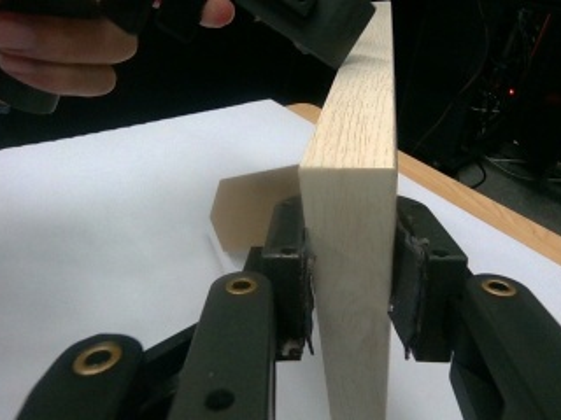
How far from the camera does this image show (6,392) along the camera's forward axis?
0.783 feet

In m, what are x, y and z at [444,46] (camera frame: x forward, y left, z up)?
(1.367, -0.610, 0.610)

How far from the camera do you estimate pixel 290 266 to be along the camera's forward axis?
74 mm

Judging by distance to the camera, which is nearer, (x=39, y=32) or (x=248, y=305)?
(x=248, y=305)

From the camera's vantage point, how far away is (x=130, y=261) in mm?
329

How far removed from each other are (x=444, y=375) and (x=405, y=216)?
0.211 meters

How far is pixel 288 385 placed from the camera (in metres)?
0.242

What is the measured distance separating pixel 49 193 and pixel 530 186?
1901mm

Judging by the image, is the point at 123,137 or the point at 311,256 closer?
the point at 311,256

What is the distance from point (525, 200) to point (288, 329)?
6.078ft

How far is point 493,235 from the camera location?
1.229ft

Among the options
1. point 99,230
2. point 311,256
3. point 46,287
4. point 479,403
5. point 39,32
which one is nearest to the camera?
point 479,403

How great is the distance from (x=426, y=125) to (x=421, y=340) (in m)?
1.613

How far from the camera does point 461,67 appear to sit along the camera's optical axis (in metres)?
1.347

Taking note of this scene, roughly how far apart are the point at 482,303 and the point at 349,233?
30 millimetres

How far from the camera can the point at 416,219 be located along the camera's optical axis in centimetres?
8.6

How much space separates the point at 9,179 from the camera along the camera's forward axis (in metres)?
0.416

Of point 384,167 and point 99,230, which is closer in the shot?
point 384,167

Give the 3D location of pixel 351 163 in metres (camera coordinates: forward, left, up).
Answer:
(0.077, -0.015, 0.009)

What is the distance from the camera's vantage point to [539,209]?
60.70 inches

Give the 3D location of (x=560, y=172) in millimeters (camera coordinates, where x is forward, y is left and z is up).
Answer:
(1673, -1307, 176)

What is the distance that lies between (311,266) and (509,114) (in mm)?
2107

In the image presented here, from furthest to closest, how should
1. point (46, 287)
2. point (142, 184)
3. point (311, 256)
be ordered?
point (142, 184)
point (46, 287)
point (311, 256)
